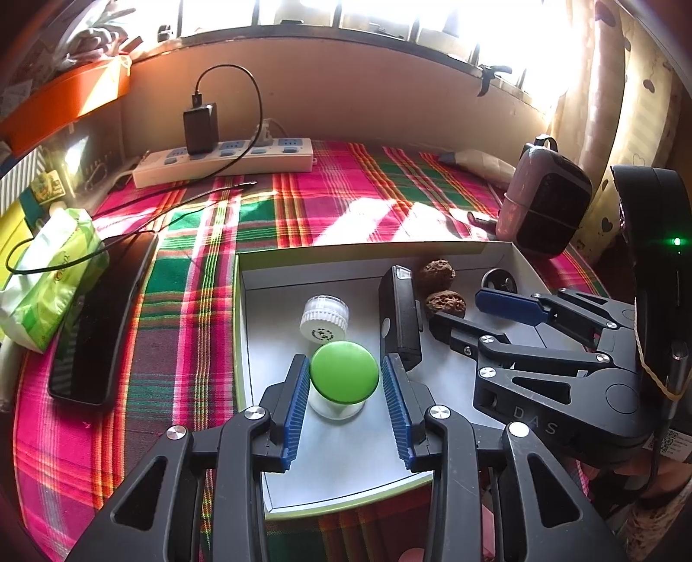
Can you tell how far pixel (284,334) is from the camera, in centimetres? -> 16.3
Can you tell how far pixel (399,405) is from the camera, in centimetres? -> 8.4
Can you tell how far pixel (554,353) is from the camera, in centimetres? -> 8.9
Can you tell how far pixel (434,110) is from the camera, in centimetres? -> 40.8
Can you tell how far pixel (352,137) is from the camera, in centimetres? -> 43.7
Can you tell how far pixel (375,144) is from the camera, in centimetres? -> 43.9
